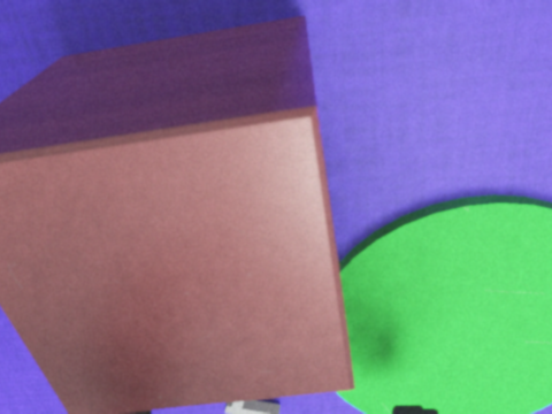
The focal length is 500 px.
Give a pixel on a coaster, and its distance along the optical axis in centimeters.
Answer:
[482, 307], 13.3 centimeters

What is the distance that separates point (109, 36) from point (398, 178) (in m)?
0.07

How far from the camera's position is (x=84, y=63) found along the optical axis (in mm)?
94

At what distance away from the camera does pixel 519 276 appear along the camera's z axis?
0.417 feet

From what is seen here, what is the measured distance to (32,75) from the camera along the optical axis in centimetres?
10.6

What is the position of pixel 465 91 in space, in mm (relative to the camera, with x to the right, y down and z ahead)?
(40, -25, 106)

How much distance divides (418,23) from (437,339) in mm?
86

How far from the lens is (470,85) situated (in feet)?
0.34

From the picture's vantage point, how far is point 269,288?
2.78 inches

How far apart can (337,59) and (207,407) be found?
119 millimetres

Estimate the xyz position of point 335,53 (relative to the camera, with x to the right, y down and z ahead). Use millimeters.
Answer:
(12, -31, 102)

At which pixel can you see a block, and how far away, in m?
(159, 222), 0.065 m

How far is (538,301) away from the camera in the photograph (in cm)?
13.2

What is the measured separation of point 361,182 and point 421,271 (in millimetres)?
29

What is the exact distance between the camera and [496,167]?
0.12m

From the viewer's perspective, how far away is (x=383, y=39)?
101mm
